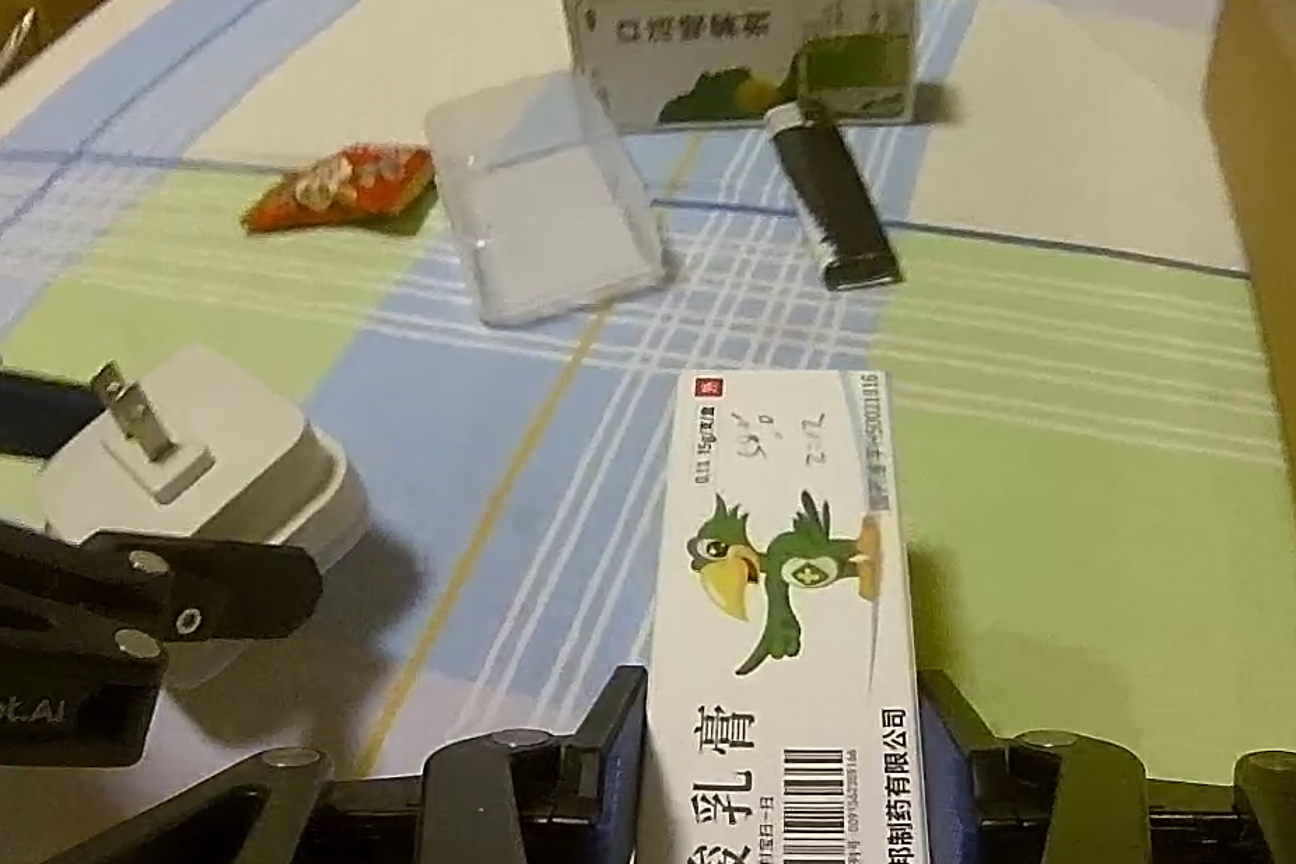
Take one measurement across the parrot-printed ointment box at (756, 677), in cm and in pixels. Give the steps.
True span ≈ 3.4 cm
Endpoints: (650, 677), (914, 677)
Apparent span = 914 - 650 = 264 px
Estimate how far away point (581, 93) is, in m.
0.345
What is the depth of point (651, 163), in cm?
34.6
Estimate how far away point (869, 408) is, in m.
0.168
